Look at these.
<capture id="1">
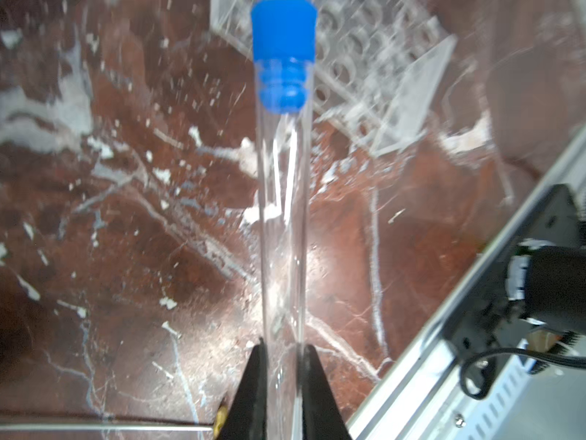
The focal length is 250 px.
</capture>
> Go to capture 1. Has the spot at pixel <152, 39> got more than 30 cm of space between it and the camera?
no
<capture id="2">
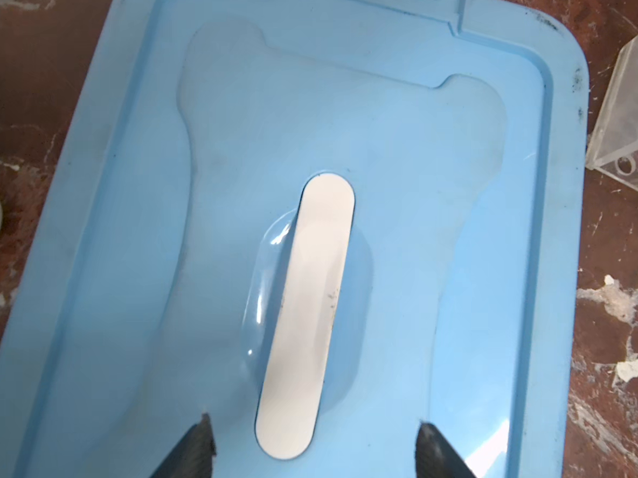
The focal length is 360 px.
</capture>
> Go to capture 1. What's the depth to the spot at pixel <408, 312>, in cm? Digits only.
20.0
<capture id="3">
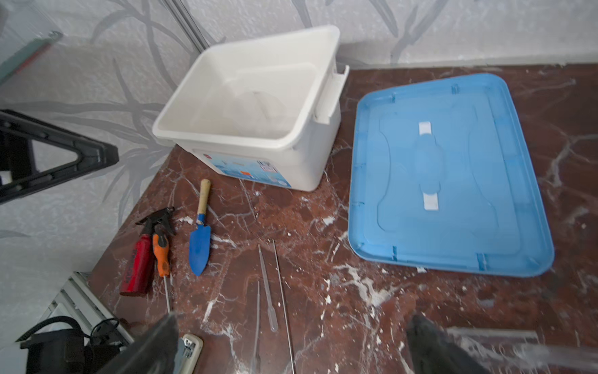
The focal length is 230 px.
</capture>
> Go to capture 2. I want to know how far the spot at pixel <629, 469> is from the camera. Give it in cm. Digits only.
17.6
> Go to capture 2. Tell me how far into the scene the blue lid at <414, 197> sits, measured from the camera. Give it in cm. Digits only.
17.6
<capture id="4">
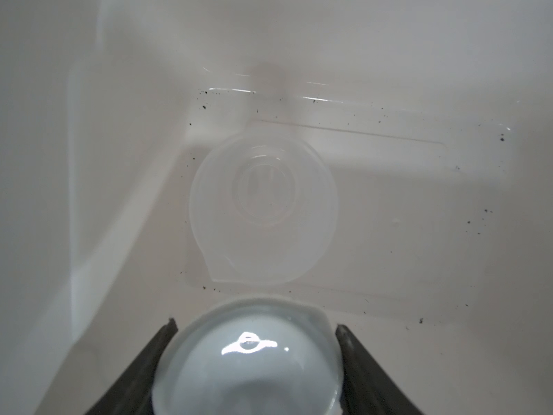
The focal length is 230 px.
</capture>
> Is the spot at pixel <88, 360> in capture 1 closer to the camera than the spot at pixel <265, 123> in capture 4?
yes
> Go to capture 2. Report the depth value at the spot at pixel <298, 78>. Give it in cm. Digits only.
18.4
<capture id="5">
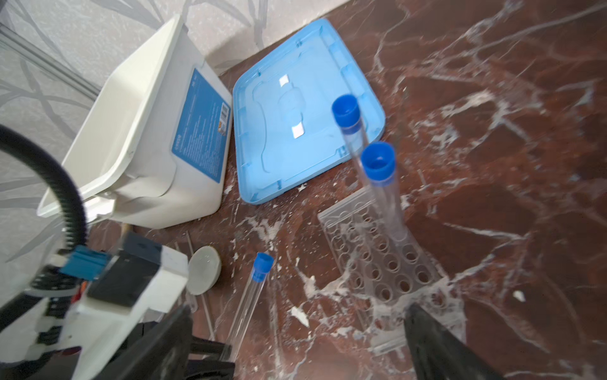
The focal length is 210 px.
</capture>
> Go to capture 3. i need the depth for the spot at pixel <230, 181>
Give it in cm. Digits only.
54.7
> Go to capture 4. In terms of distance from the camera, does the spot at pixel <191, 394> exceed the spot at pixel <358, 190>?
no
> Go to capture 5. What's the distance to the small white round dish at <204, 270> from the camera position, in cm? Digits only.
33.1
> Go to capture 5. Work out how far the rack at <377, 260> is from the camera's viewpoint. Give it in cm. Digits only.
23.4
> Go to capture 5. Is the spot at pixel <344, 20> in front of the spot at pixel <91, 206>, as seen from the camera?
no
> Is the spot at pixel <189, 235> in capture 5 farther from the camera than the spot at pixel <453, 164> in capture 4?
yes
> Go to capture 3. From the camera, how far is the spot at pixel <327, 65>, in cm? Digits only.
34.6
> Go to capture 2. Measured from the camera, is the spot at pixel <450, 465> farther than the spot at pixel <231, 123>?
no
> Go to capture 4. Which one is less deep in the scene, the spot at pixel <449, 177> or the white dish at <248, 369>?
white dish at <248, 369>
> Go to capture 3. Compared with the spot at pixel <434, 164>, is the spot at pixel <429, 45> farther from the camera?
yes
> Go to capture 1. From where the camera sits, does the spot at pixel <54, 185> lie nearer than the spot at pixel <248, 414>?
no
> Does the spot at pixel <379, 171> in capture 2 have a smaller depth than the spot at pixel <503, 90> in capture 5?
yes
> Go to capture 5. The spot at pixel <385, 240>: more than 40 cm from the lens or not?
no
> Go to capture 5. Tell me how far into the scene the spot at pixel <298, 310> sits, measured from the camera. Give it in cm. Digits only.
25.6
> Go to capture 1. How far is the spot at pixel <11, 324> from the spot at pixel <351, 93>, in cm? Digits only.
22.9
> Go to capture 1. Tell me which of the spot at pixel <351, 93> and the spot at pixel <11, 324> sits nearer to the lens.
spot at pixel <11, 324>
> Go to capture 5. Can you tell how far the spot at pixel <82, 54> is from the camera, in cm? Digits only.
63.1
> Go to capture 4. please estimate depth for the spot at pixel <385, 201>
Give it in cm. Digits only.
21.5
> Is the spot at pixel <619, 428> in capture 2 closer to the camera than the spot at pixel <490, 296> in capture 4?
yes
